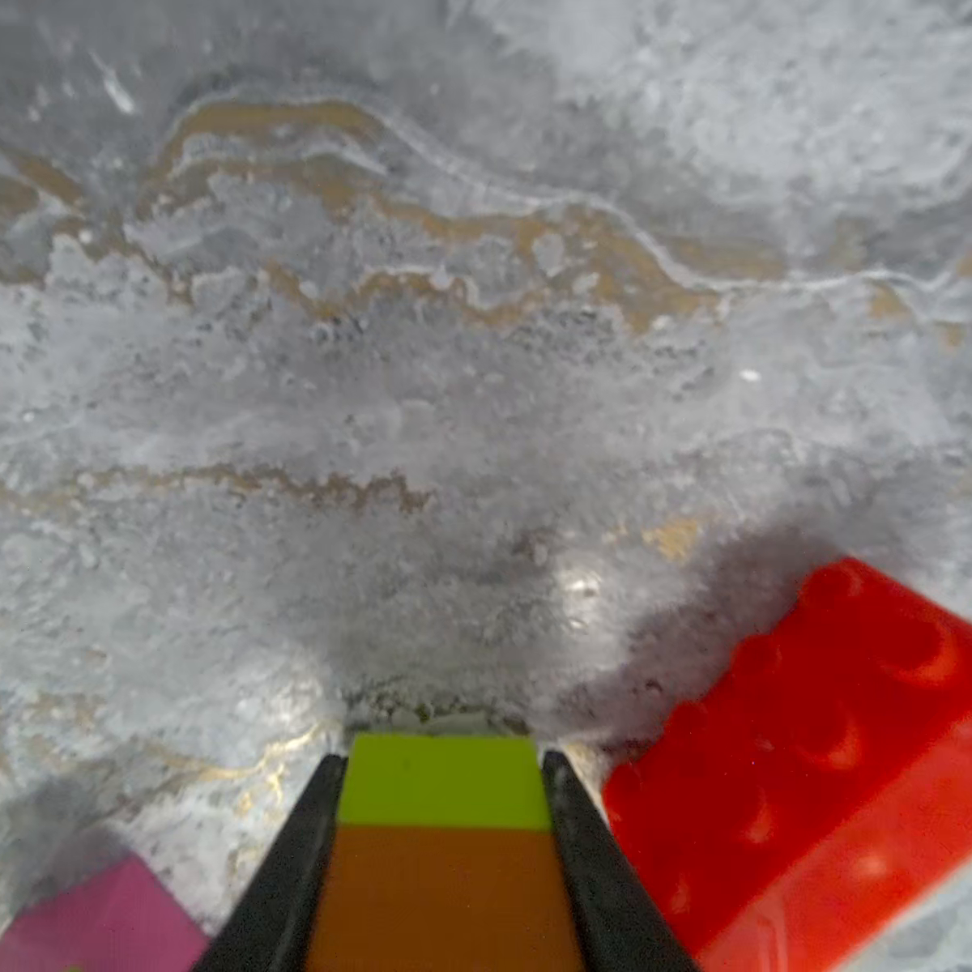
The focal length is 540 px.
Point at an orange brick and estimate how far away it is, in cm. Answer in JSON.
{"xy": [436, 899], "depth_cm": 6.8}
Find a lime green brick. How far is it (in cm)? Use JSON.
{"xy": [419, 781], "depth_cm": 8.3}
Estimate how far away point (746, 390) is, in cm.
9.0
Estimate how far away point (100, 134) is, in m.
0.08
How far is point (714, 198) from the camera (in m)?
0.08
